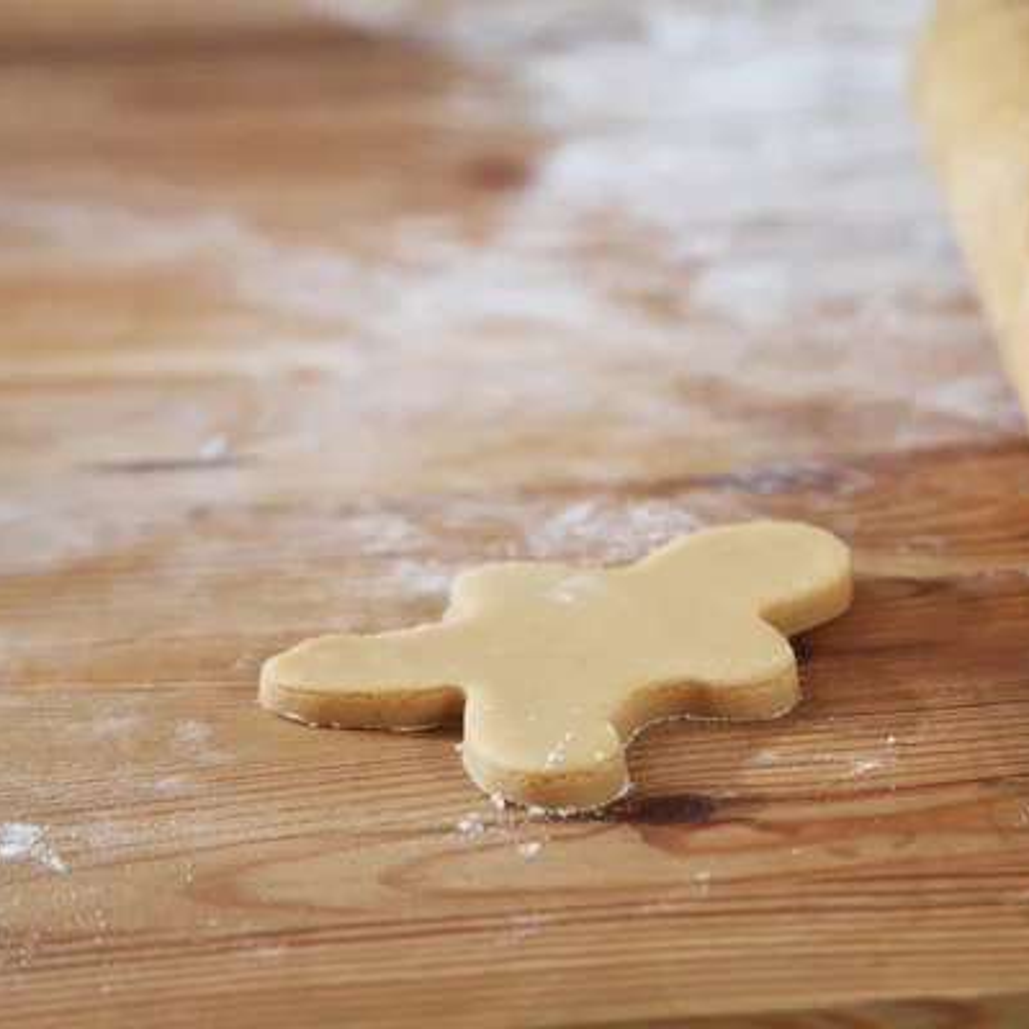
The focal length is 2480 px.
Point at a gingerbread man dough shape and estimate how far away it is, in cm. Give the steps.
Position in the image: (582, 657)
Edges: (268, 708), (850, 600)
Size in the image = sqrt((850 - 268)^2 + (708 - 600)^2) = 592 px
True size: about 10.6 cm
Depth = focal length * true size / size in the image = 2480 * 10.6 / 592 = 44.4 cm
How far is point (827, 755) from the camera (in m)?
0.436
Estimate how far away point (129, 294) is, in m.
0.627
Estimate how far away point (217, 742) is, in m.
0.443
